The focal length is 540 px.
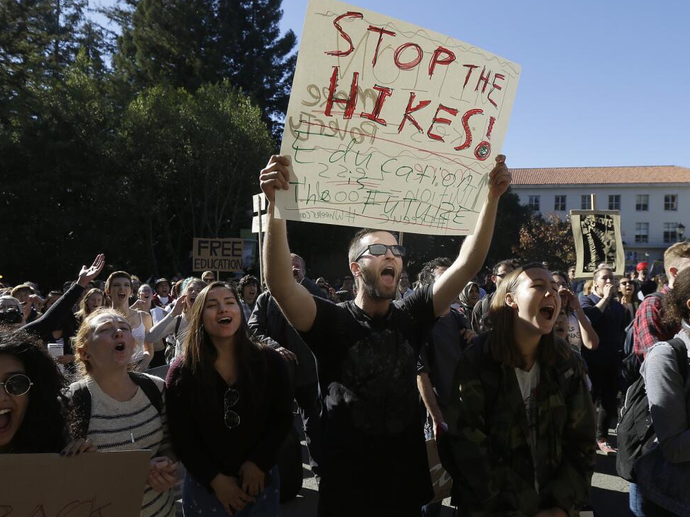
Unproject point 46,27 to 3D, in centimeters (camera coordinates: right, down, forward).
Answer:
(-1516, -1175, 2752)

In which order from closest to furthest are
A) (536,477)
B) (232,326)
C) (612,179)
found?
1. (536,477)
2. (232,326)
3. (612,179)

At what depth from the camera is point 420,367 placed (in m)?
3.66

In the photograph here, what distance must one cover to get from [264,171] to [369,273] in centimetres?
63

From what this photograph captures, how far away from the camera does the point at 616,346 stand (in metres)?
5.81

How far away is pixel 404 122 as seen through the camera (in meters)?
2.60

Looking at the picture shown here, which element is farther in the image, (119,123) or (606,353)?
(119,123)

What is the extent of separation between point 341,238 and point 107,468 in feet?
91.4

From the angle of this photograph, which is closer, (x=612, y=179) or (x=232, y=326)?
(x=232, y=326)

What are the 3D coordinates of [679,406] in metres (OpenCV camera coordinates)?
(1.33, 0.59, 2.13)

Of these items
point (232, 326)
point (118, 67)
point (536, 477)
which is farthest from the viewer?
point (118, 67)

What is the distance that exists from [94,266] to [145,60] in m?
27.4

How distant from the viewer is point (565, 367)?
7.10ft

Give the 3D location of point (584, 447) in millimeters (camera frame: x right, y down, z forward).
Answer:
(934, 738, 2082)

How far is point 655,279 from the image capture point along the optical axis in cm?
1206

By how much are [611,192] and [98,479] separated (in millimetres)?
66507

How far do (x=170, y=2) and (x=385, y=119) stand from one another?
3029 cm

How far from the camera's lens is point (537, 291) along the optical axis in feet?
7.04

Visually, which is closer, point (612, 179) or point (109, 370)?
point (109, 370)

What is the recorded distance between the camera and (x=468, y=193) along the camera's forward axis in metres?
2.69

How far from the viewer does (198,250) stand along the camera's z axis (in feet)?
28.3

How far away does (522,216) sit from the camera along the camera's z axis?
4313 cm

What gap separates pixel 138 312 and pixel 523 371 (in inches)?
183
